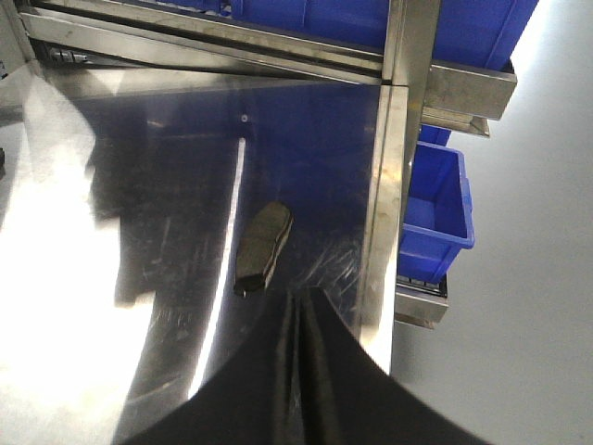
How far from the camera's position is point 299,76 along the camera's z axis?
704 millimetres

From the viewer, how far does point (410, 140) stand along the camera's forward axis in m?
0.69

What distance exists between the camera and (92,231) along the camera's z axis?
457 mm

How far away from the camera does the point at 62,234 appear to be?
45.5cm

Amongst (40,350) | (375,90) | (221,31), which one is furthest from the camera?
(221,31)

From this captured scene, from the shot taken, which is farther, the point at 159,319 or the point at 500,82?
the point at 500,82

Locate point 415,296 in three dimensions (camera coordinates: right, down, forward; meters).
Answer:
(0.284, 0.212, 1.097)

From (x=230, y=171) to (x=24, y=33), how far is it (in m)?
0.48

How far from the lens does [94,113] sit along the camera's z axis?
0.63 metres

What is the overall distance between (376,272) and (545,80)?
7.444 ft

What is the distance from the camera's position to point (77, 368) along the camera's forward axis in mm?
347

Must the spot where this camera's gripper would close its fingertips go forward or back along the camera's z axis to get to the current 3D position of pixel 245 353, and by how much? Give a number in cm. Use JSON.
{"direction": "back", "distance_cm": 3.5}

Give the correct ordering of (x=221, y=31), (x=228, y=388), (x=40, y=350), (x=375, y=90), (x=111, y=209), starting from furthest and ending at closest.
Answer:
(x=221, y=31), (x=375, y=90), (x=111, y=209), (x=40, y=350), (x=228, y=388)

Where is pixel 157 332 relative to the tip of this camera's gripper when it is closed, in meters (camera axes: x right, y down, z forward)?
(-0.111, 0.070, 0.249)

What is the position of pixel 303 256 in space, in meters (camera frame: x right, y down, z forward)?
(0.007, 0.046, 0.429)

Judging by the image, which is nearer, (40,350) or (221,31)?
(40,350)

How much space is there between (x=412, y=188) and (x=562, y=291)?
0.54 metres

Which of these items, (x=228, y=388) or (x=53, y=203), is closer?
(x=228, y=388)

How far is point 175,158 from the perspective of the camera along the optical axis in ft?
1.80

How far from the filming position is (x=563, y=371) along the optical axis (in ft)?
3.89

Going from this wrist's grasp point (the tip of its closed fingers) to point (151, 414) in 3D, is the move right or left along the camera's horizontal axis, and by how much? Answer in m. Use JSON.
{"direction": "left", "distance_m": 0.101}

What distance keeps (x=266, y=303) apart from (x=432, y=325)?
2.856ft

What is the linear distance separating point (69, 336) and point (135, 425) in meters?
0.10

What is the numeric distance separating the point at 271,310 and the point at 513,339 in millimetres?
1326

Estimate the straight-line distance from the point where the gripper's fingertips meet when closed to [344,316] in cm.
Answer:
27.0

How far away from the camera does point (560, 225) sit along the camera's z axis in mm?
1556

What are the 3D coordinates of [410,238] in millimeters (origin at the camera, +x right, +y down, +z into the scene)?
(258, 72, 1044)
